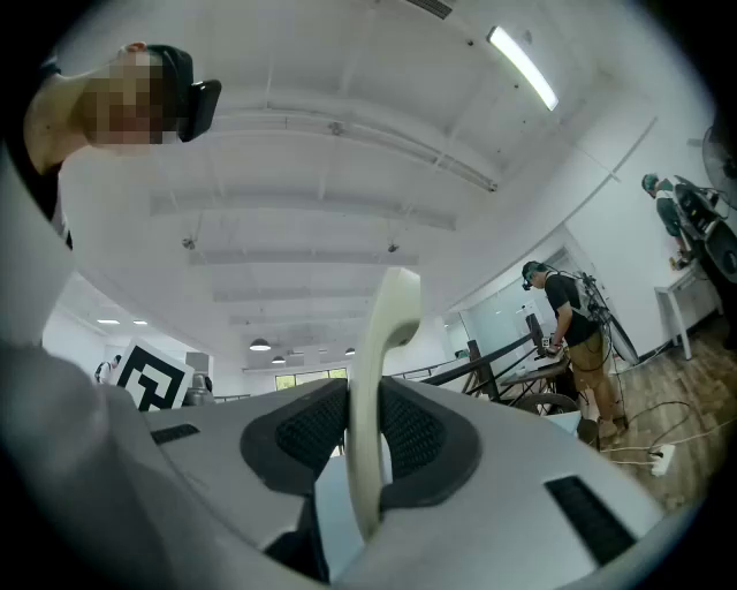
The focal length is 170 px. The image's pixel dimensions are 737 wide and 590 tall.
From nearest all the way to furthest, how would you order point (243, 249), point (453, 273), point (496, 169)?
point (496, 169), point (243, 249), point (453, 273)

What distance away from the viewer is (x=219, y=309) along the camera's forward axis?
4.062 m

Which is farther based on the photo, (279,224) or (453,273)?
(453,273)

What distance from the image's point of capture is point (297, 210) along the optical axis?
2553 mm

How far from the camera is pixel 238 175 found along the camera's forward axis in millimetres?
1769

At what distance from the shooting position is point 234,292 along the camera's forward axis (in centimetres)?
389.6

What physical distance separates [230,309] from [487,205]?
6753 millimetres

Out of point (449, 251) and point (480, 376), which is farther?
point (449, 251)

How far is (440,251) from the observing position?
13.091 ft

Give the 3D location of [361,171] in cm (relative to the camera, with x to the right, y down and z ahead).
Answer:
(-13.1, -176.1, 221.4)

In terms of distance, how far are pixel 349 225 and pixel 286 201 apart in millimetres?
1199

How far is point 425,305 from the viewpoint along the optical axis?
181.24 inches

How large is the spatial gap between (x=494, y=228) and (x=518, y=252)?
2.138ft

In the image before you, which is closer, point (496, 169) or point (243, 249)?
point (496, 169)

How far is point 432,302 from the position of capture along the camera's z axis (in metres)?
4.367

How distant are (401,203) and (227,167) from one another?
2.743m

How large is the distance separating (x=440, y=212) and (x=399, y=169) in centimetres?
134.5

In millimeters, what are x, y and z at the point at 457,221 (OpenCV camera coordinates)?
(1922, -1559, 3426)

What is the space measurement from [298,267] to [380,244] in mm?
1923

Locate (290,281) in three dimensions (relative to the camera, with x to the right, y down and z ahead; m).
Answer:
(-2.007, -0.281, 4.167)

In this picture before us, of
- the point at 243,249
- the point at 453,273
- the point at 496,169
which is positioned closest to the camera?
the point at 496,169

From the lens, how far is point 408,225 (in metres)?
3.338

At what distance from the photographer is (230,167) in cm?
162.7
